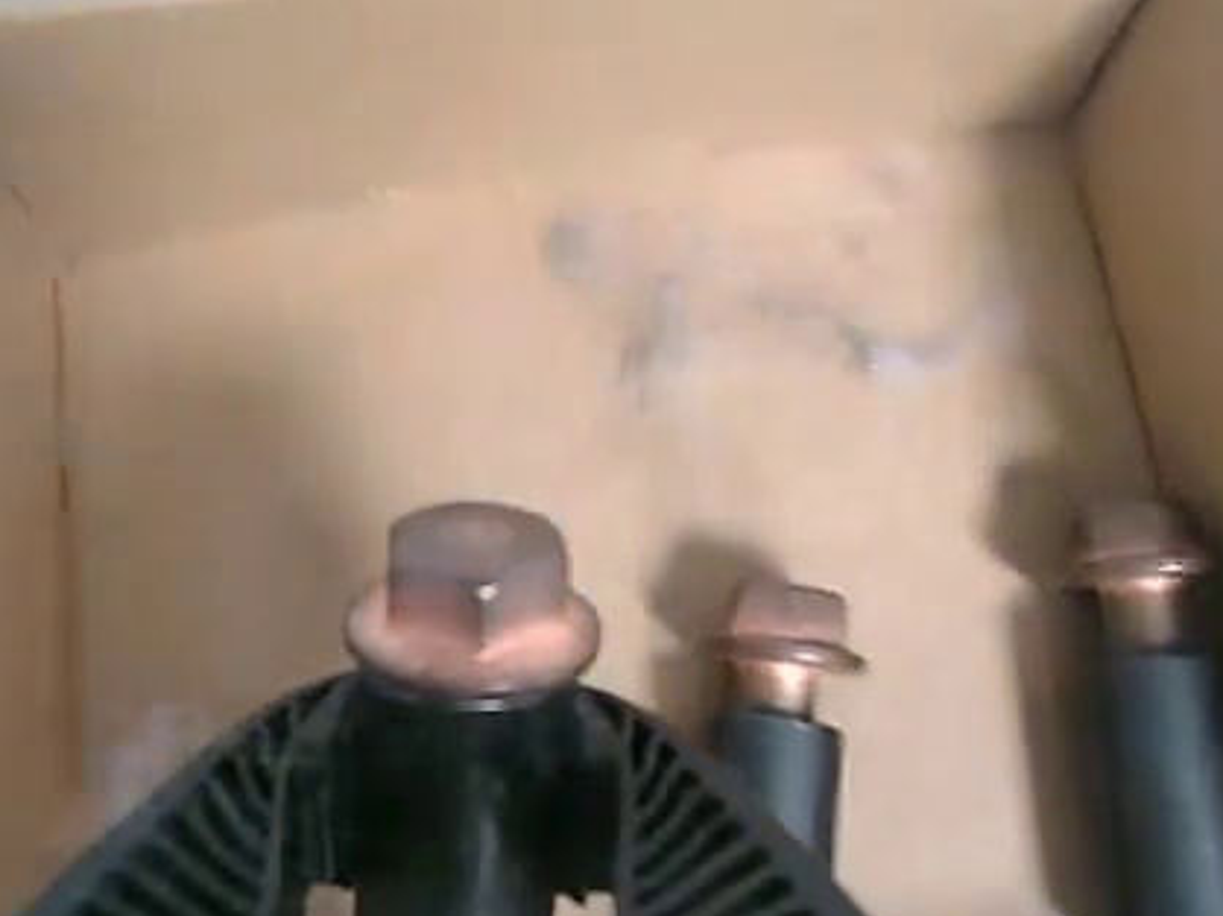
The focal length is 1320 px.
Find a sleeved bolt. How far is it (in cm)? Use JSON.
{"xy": [466, 627], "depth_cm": 10.6}
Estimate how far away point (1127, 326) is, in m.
0.189
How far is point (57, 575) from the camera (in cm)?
18.1
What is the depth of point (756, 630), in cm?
16.8
